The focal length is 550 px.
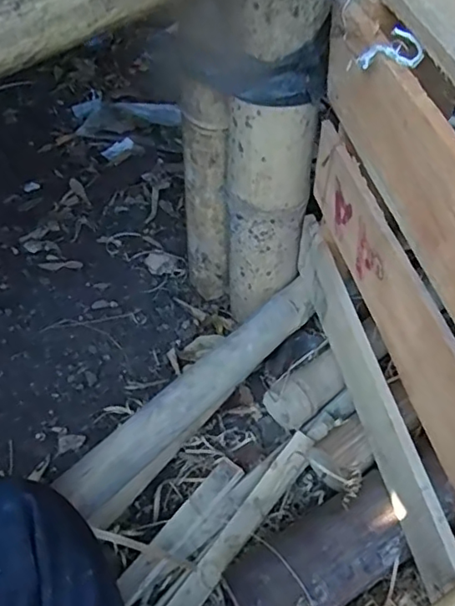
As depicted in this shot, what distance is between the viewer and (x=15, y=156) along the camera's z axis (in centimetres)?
96.8

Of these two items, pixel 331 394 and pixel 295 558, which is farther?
pixel 331 394

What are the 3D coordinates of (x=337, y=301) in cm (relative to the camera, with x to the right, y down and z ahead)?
(11.0, -0.1, 54.7)

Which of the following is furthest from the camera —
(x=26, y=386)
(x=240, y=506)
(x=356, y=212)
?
(x=26, y=386)

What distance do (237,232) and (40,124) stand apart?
635 millimetres

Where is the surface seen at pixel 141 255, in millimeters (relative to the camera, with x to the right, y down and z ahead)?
(-125, -70, 804)

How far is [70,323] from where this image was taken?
2.363 ft

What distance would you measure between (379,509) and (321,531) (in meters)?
0.055

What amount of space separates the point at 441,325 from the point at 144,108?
0.850 metres

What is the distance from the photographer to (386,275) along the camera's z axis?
1.389 ft

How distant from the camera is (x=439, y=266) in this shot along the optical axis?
1.078ft

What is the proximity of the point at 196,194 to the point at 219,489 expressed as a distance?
1.072 ft

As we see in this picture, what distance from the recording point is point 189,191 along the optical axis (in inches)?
25.45

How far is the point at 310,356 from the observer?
630 millimetres

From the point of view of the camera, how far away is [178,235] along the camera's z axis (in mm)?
841

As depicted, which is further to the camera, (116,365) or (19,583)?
(116,365)

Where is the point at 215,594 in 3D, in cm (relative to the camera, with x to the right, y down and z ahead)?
(-1.1, 27.7, 52.6)

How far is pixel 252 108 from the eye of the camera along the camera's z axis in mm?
480

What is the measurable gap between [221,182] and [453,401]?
1.156 feet

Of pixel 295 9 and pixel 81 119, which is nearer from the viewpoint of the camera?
pixel 295 9

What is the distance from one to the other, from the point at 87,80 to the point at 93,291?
640 mm

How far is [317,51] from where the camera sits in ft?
1.416

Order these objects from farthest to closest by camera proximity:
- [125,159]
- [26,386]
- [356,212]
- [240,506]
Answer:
[125,159] → [26,386] → [240,506] → [356,212]
